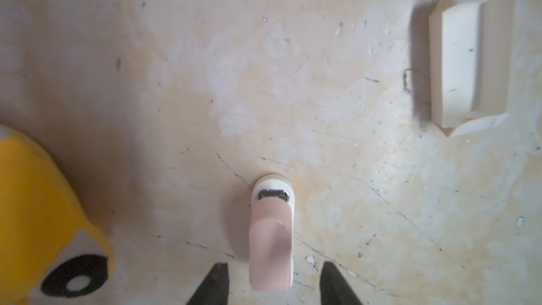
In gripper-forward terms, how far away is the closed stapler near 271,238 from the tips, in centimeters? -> 2.0 cm
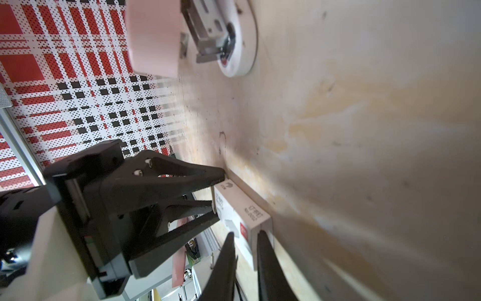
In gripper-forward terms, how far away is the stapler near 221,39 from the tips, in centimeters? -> 1.7 cm
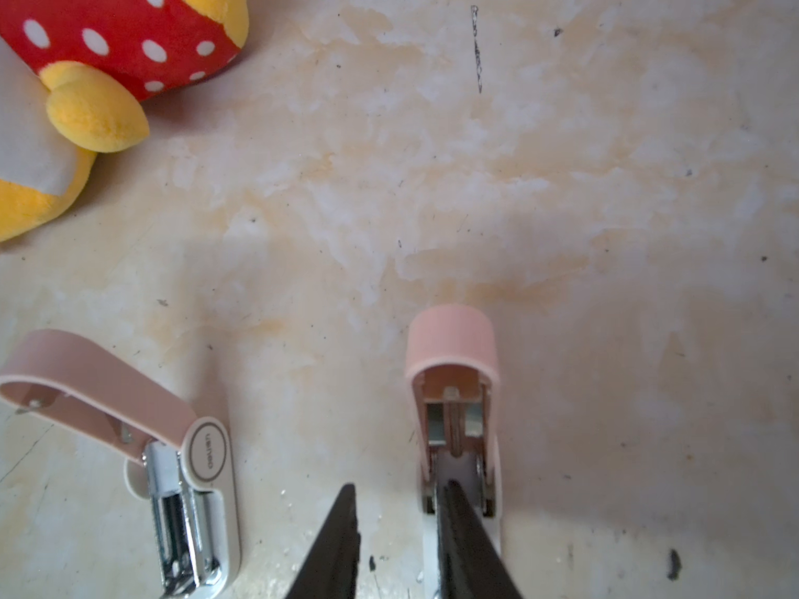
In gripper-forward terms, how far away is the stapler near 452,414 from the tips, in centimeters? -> 1.4 cm
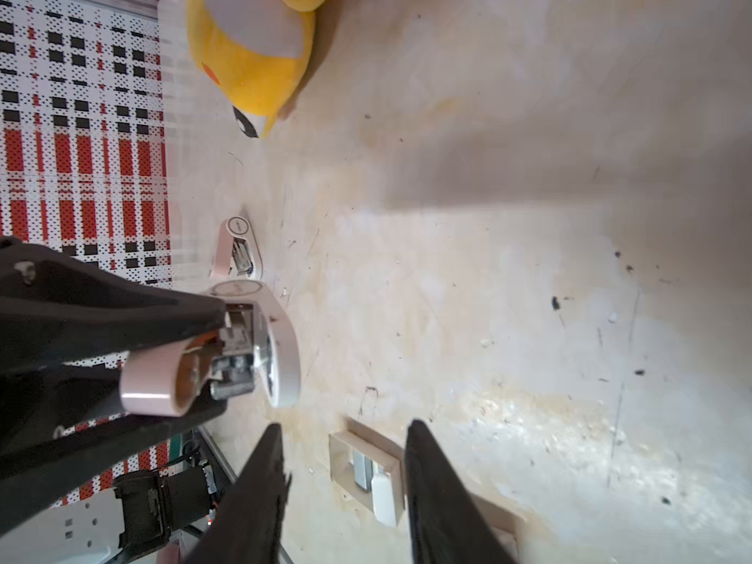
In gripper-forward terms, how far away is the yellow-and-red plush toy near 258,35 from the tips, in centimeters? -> 19.1 cm
